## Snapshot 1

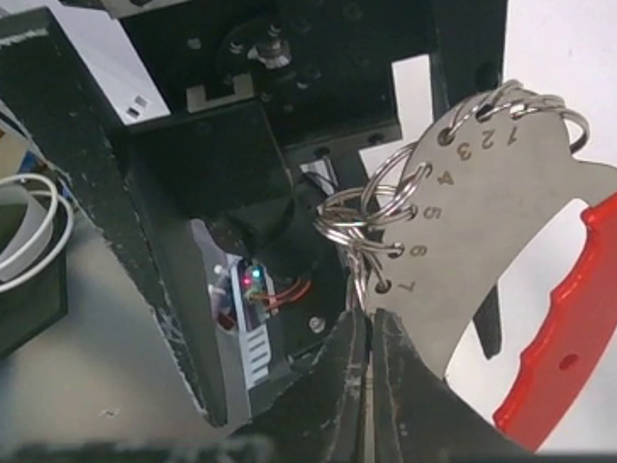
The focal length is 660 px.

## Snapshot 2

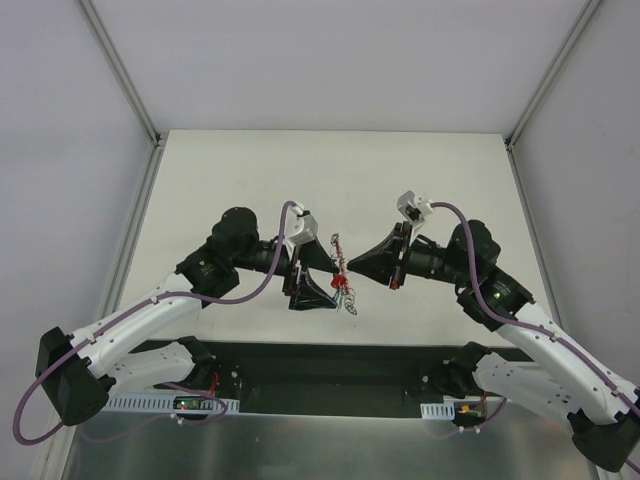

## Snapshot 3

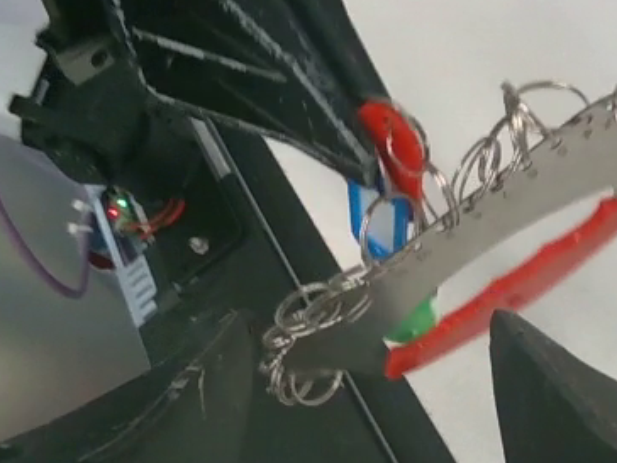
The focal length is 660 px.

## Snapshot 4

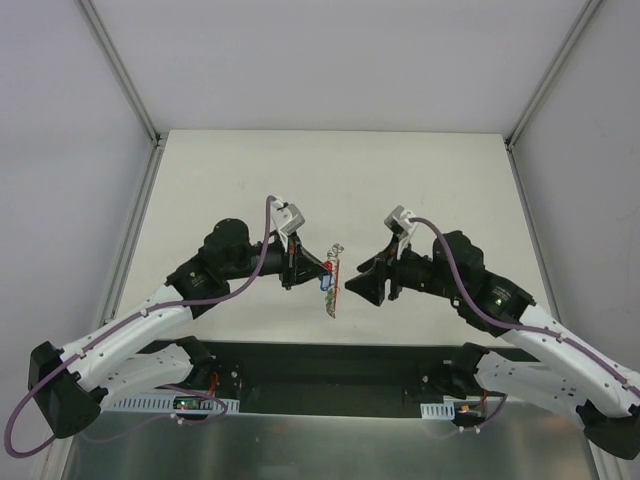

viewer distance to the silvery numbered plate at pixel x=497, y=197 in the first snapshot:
0.163 meters
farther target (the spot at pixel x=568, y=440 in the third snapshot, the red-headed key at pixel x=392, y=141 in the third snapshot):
The red-headed key at pixel x=392, y=141 in the third snapshot
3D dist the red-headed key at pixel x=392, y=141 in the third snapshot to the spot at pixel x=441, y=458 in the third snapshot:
0.261 meters
